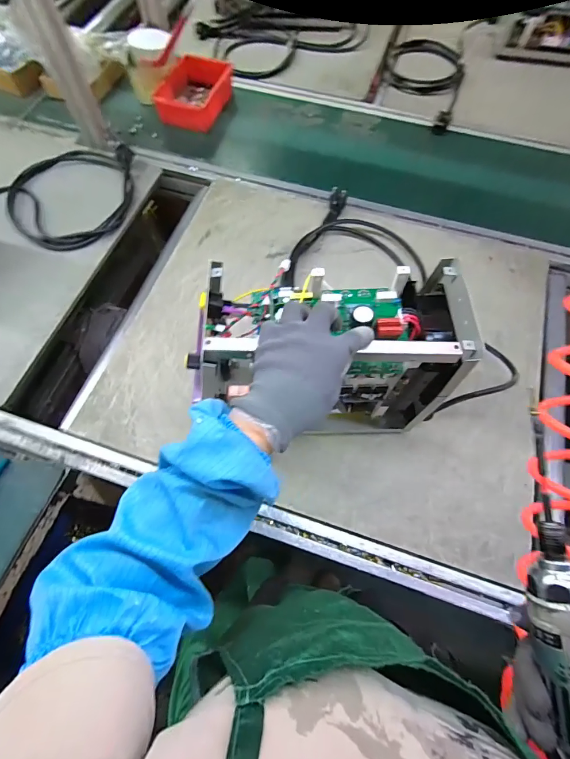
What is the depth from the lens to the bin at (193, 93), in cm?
88.3
